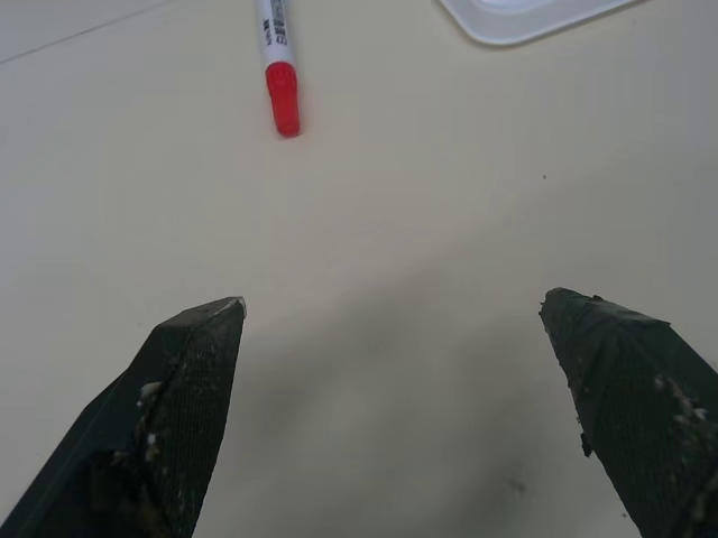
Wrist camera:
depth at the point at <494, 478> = 11.3 cm
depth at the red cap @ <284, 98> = 19.4 cm
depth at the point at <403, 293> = 15.3 cm
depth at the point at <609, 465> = 7.7 cm
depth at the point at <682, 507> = 6.1 cm
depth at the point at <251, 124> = 20.2 cm
